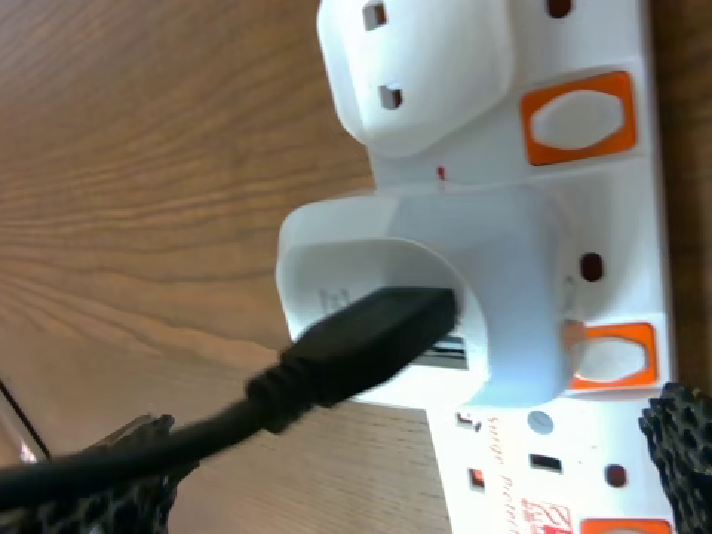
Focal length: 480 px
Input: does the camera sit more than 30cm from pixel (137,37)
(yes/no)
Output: no
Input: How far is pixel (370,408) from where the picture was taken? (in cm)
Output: approx. 19.8cm
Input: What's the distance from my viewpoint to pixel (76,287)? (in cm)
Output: approx. 33.8cm
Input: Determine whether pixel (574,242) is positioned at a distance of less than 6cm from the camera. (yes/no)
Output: no
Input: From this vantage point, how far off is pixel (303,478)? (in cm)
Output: approx. 24.6cm
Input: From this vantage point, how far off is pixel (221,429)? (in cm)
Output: approx. 6.1cm
